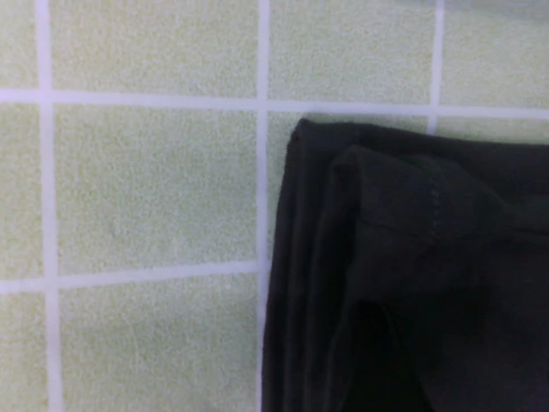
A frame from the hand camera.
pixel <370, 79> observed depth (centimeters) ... 13.2
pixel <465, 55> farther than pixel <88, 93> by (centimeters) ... 2.7
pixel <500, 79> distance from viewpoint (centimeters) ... 14.4
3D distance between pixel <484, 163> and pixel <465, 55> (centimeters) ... 2.9
